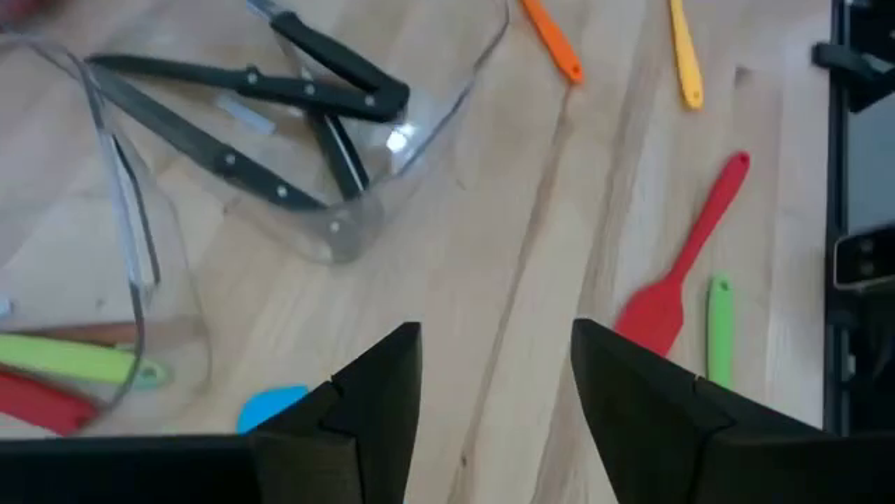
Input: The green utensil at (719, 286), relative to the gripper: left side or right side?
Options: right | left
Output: right
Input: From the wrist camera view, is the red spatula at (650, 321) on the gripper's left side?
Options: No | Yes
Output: No
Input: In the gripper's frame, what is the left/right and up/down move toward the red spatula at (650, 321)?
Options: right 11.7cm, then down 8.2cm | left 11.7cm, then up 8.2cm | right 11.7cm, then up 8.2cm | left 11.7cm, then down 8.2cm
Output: right 11.7cm, then down 8.2cm
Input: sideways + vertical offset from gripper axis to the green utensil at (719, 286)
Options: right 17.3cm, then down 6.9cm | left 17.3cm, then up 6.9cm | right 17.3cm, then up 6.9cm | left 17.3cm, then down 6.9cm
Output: right 17.3cm, then down 6.9cm
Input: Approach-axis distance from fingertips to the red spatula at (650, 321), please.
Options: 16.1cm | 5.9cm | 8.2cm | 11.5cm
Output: 16.1cm
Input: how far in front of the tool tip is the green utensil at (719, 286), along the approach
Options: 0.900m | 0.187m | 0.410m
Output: 0.187m
